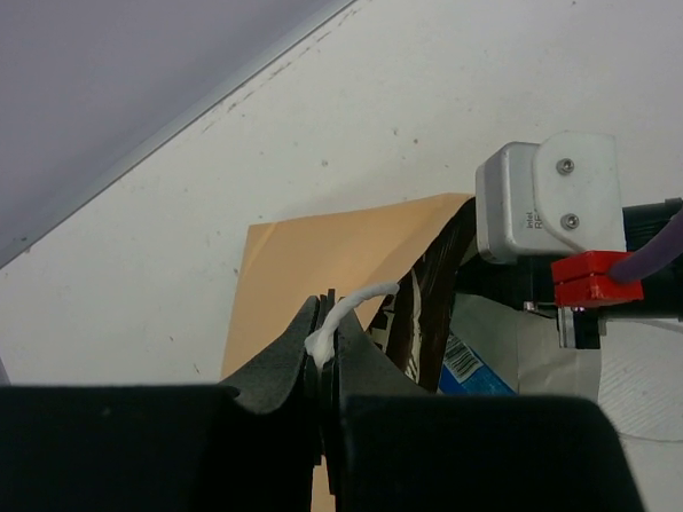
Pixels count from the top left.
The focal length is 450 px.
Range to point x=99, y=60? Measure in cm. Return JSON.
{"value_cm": 48.3}
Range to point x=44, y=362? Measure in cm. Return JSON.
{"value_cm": 55.0}
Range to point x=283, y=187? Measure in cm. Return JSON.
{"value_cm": 53.4}
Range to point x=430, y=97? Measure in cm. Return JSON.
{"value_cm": 52.1}
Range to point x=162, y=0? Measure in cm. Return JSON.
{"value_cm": 46.6}
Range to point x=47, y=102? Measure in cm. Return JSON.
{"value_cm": 49.1}
